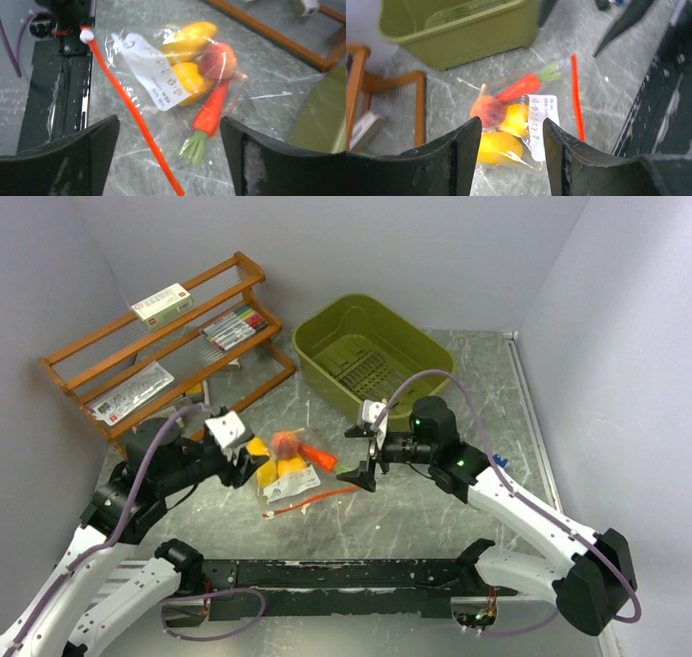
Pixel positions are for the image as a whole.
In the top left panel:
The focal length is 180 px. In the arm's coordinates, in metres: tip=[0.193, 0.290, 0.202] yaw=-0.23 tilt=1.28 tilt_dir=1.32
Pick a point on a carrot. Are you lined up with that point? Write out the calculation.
Carrot: pixel (210, 110)
Going straight down, the gripper lands at: (166, 149)
Error right in the image ≈ 0.072 m
Error up in the image ≈ 0.059 m
Image right, in the arm's axes = (cos(yaw), sin(yaw)) = (cos(-0.23), sin(-0.23)) = (0.974, -0.228)
Image up, in the arm's axes = (-sin(yaw), cos(yaw)) = (0.228, 0.974)
Move = error right · image right + error up · image up = 0.072 · (0.974, -0.228) + 0.059 · (0.228, 0.974) = (0.084, 0.041) m
Target = tip + move = (0.193, 0.290) + (0.084, 0.041) = (0.277, 0.331) m
Length of the move = √(0.084² + 0.041²) = 0.093 m
Lined up (within 0.02 m)? 0.093 ≥ 0.02, so no
